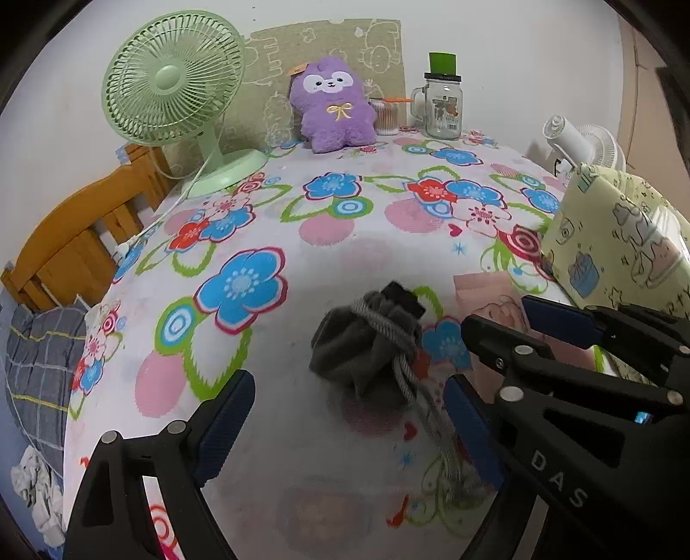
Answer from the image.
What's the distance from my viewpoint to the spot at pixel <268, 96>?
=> Depth: 412 mm.
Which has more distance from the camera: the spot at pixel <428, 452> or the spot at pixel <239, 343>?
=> The spot at pixel <239, 343> is more distant.
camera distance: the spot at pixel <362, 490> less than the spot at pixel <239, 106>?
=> yep
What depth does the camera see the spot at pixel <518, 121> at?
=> Roughly 527 mm.
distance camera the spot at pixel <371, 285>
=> Estimated at 193 mm.
